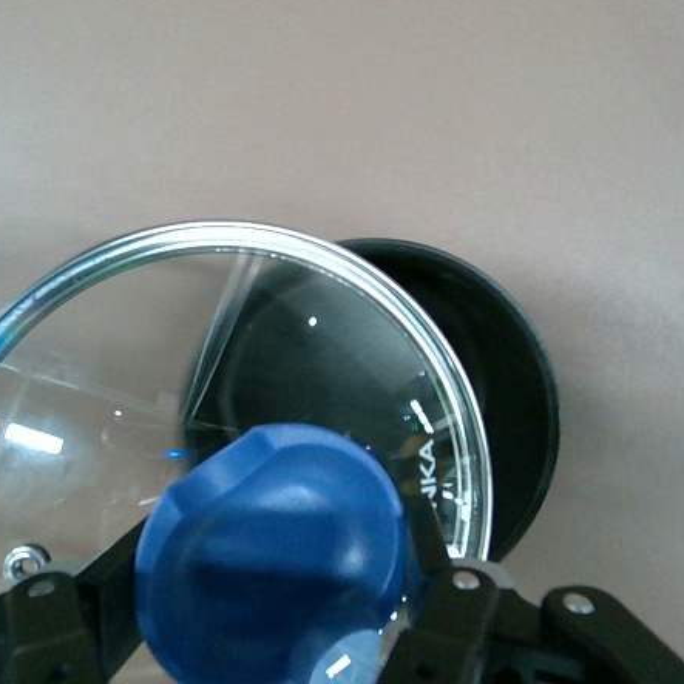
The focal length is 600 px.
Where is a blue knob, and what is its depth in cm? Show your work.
Location: (272, 551)
Endpoints: (136, 553), (405, 553)
Span in pixels = 405 − 136 = 269 px
True span ≈ 5.7 cm
Depth = focal length × true span / span in pixels = 600 × 5.7 / 269 = 12.7 cm
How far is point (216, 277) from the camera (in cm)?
34.3
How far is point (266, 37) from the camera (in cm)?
33.4
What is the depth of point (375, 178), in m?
0.342
